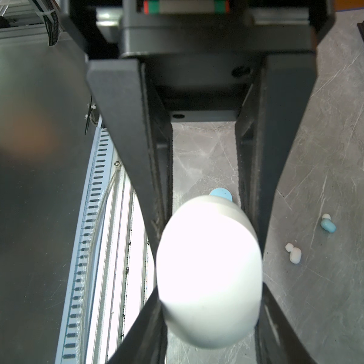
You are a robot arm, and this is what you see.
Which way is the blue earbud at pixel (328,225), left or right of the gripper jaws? Right.
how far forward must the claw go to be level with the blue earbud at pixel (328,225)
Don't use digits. Seven inches.
